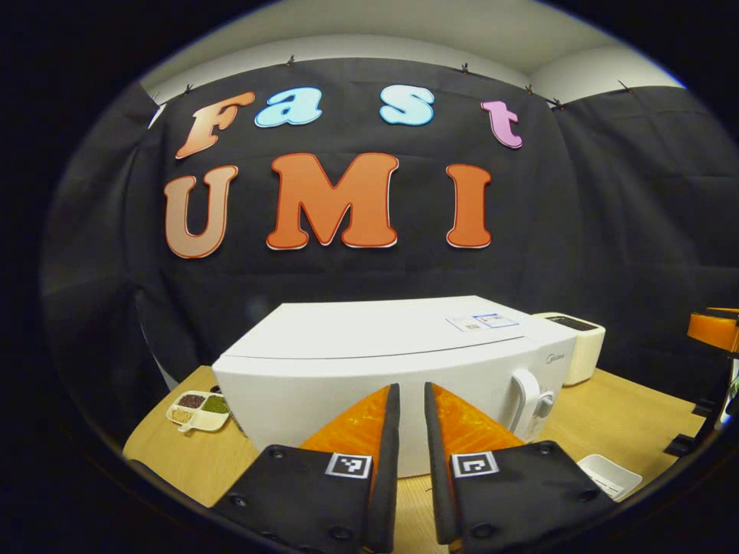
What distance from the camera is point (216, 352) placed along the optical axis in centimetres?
68.1

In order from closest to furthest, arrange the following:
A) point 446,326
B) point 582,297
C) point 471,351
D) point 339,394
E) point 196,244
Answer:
point 339,394 < point 471,351 < point 446,326 < point 196,244 < point 582,297

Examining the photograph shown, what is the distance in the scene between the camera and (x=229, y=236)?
63.2 cm

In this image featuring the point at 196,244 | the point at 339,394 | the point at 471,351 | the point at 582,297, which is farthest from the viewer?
the point at 582,297

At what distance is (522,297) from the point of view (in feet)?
2.43

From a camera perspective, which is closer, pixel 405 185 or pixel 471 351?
pixel 471 351

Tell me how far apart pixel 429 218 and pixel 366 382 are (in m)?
0.59

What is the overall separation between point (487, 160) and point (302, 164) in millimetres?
595

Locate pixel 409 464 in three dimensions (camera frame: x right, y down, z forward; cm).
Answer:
(3.5, 24.5, 20.3)

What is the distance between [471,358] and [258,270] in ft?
2.04

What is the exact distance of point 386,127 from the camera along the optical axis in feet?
2.10

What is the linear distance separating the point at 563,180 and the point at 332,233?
0.93 meters

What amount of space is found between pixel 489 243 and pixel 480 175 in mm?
257

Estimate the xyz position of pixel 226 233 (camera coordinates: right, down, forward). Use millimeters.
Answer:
(-425, -144, 630)

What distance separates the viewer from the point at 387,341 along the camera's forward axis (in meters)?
0.26

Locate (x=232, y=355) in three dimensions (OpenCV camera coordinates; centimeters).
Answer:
(-14.3, 8.8, 21.4)

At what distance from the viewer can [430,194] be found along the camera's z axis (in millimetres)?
669

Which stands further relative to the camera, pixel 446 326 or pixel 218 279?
pixel 218 279

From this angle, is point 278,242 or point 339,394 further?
point 278,242

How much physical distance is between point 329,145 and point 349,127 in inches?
3.80

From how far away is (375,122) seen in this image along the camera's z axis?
638 millimetres

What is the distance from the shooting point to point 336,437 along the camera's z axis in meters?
0.09

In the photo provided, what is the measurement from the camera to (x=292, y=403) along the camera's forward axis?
0.19m
